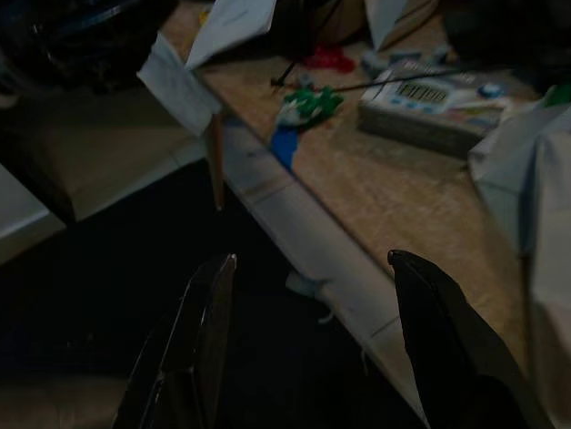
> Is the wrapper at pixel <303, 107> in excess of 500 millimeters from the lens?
No
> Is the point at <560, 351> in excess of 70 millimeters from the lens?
Yes
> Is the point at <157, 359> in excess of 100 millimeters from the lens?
No
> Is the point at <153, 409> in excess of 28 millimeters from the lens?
Yes
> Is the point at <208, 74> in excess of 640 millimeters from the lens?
No
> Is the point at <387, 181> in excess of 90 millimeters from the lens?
Yes
